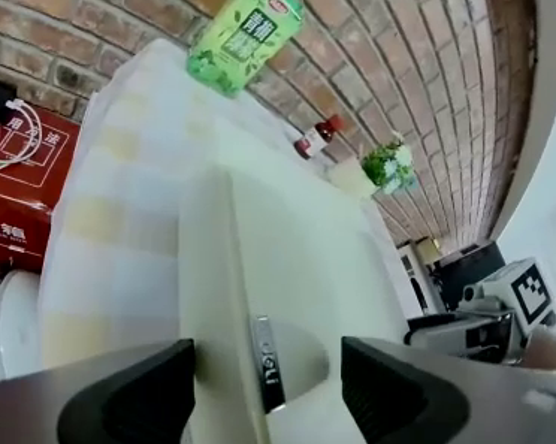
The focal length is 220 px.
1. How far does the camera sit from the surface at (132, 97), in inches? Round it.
roughly 7 in
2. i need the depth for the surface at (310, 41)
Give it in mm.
roughly 338 mm
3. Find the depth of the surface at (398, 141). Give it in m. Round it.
roughly 0.44 m
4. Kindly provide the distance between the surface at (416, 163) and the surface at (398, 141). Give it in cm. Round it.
roughly 34 cm
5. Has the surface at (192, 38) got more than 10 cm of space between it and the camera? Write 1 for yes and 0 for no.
1
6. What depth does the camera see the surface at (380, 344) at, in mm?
roughly 73 mm
